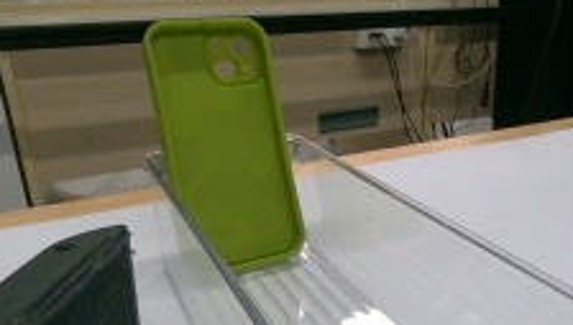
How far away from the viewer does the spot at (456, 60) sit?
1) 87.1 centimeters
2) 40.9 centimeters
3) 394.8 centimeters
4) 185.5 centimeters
4
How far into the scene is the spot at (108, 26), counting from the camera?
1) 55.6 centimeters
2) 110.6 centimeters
2
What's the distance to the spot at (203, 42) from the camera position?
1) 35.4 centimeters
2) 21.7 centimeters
1
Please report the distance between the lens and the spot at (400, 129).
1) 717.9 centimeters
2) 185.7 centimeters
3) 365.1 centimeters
2
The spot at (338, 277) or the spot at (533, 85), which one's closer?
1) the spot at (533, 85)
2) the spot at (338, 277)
2
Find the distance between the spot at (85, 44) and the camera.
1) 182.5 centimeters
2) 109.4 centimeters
2
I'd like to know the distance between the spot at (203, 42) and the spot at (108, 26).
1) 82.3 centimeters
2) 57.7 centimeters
1
